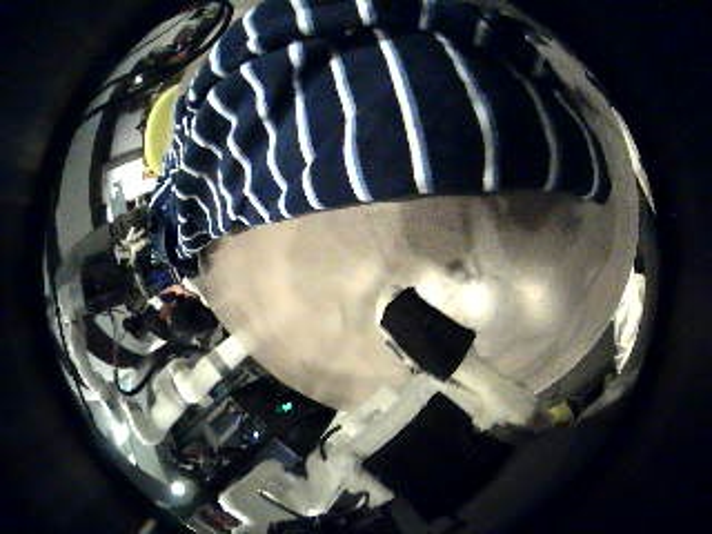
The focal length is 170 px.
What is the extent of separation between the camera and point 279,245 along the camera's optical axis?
0.444 ft

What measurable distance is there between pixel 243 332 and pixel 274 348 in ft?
0.397

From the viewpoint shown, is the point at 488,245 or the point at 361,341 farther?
the point at 361,341

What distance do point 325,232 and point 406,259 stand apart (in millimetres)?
53

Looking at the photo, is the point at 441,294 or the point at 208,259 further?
the point at 208,259

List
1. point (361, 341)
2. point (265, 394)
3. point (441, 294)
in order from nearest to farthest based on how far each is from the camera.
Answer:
point (441, 294) < point (361, 341) < point (265, 394)

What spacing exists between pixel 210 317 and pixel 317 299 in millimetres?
1715

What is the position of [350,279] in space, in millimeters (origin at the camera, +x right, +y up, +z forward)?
(0, -11, 114)

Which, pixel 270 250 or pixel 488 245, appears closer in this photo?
pixel 488 245

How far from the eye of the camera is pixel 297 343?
19.6 cm

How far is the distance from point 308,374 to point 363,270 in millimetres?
224

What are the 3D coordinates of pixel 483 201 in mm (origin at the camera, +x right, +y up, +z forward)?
(61, 28, 61)

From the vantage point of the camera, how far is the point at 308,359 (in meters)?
0.202

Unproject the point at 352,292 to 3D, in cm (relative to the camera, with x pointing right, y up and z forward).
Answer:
(0.2, -2.1, 11.8)

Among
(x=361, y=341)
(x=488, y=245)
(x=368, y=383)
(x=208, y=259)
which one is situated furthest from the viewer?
(x=208, y=259)

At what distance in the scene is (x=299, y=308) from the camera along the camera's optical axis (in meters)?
0.158

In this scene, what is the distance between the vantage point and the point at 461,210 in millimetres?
68

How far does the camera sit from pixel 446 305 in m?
0.090

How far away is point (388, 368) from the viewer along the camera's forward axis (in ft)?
0.447

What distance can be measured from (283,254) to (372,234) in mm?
82

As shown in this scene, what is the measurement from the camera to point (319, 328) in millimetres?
157

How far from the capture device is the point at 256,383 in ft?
1.591

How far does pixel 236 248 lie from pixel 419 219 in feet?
0.631
